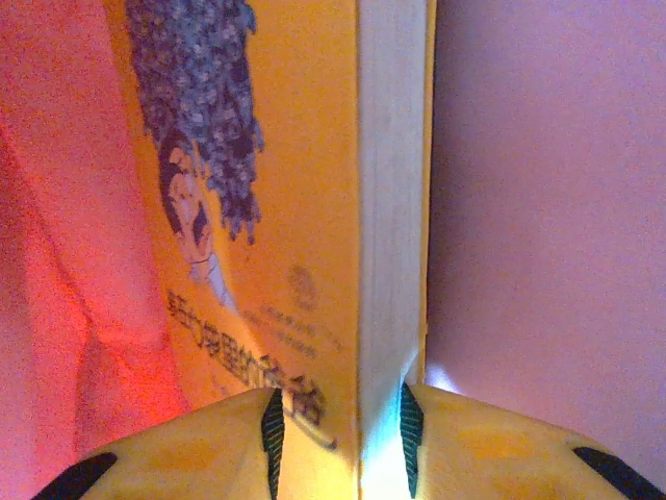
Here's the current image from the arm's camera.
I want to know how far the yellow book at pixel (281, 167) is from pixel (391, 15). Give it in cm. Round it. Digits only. 4
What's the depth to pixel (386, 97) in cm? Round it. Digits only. 7
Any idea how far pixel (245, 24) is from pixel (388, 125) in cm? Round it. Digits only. 4
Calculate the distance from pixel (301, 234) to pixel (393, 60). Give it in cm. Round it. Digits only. 4
